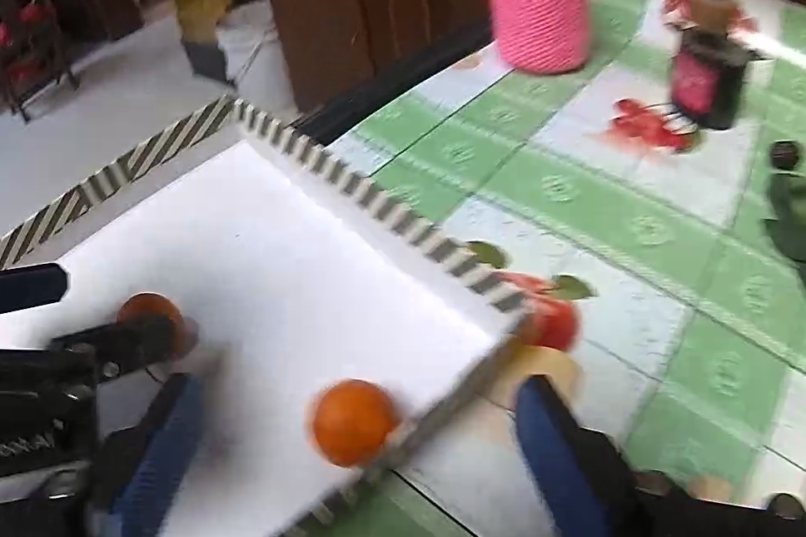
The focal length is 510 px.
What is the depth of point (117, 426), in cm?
20.0
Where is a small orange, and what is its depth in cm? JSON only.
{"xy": [353, 414], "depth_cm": 17.1}
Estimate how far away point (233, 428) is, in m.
0.20
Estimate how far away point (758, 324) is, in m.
0.18
